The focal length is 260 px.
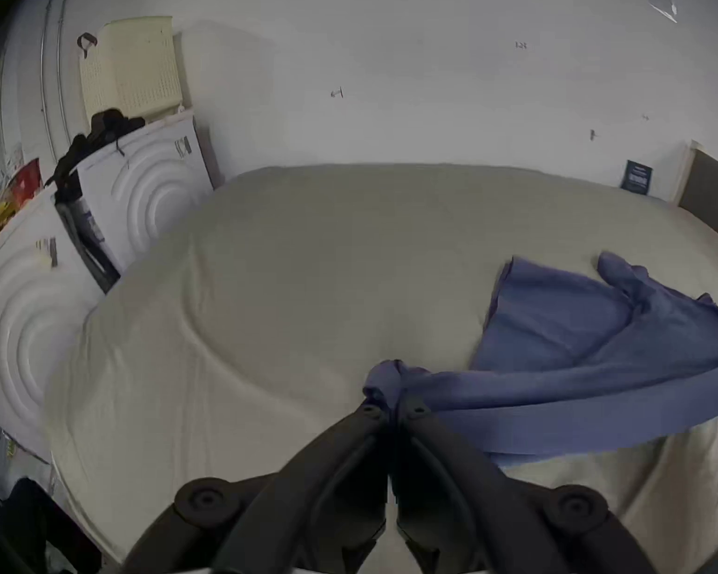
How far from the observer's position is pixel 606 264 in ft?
1.02

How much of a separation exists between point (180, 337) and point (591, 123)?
133.7 centimetres

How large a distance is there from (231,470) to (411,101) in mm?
1037

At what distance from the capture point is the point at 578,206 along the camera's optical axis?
52.2 centimetres

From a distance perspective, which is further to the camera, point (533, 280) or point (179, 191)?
point (179, 191)

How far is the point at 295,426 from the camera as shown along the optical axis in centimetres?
24.4

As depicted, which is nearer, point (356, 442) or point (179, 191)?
point (356, 442)

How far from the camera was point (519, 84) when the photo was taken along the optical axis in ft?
1.98

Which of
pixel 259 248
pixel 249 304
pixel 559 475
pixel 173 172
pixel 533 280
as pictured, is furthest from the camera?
pixel 173 172

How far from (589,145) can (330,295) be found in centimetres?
109.3

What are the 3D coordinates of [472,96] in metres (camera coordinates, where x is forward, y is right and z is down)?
(0.686, 0.364, -0.654)

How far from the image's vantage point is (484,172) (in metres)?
0.73

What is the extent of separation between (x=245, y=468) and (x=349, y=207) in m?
0.53

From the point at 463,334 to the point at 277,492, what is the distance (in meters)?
0.29

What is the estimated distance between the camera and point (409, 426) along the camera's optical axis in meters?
0.08

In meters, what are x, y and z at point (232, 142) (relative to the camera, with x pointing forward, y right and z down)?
(0.986, -0.580, -0.629)

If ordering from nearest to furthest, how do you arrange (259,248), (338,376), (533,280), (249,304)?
(338,376)
(533,280)
(249,304)
(259,248)

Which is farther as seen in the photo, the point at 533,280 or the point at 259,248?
the point at 259,248

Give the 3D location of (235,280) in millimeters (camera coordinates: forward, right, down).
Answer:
(435, -216, -11)

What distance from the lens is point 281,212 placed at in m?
0.62

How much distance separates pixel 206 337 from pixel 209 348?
2.4 centimetres

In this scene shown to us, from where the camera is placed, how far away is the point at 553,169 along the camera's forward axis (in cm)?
76.0

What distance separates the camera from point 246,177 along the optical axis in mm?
926
